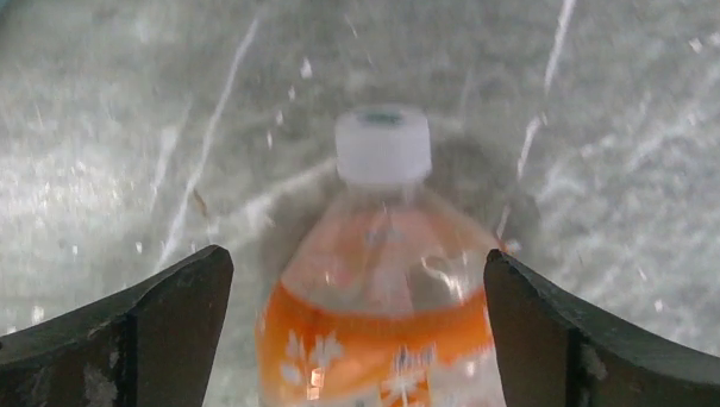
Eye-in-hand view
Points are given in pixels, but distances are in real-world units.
Q: Tell me how far it is between point (120,95) and point (317,332). No need to be exact.
A: 0.11 meters
Q: Check which of point (317,332) and point (246,388) is farther from the camera.
A: point (246,388)
Q: Could you estimate how far point (718,74) is from the camera? No need to be exact.
A: 0.23 meters
Q: What distance is there between point (319,254) and point (7,77)? No need to be exact.
A: 0.12 meters
